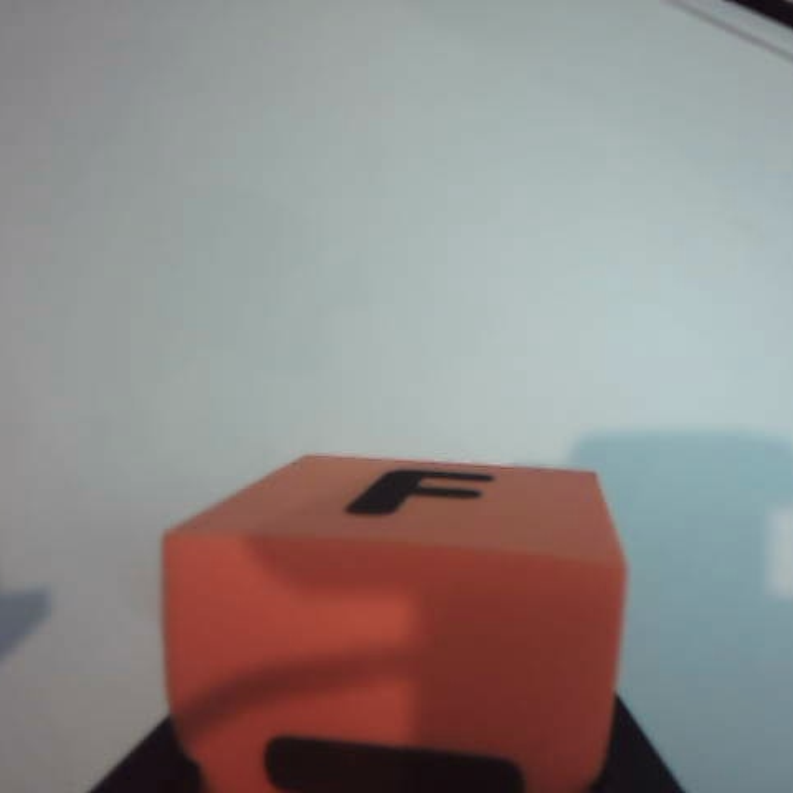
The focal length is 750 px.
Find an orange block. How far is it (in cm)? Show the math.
Location: (372, 603)
Endpoints: (166, 624), (620, 624)
Apparent size = 620 - 166 = 454 px
Physical size ≈ 4.7 cm
Distance = focal length · physical size / apparent size = 750 · 4.7 / 454 = 7.8 cm
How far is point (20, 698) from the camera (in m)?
0.310
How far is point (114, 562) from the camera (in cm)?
32.2
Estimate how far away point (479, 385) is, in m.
0.320
